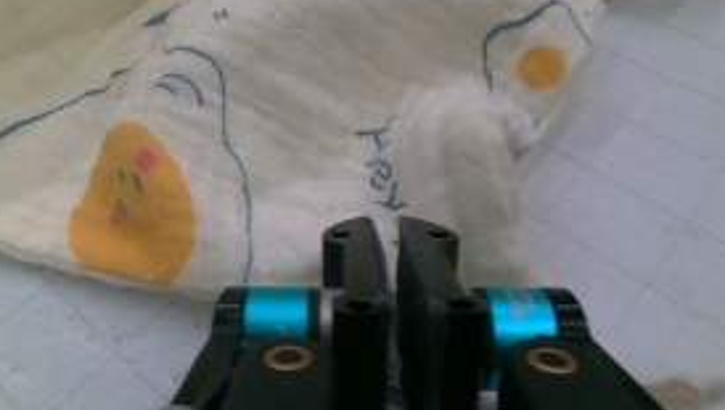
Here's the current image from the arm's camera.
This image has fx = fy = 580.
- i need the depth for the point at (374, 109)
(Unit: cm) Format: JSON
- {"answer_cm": 12.6}
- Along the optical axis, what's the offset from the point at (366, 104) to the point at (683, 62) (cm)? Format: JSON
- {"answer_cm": 3.2}
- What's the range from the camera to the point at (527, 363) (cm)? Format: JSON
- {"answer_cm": 7.0}
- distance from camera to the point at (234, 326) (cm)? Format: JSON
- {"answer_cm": 8.1}
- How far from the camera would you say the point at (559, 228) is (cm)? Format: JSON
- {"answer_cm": 12.5}
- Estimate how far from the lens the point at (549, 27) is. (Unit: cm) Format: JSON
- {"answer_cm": 13.0}
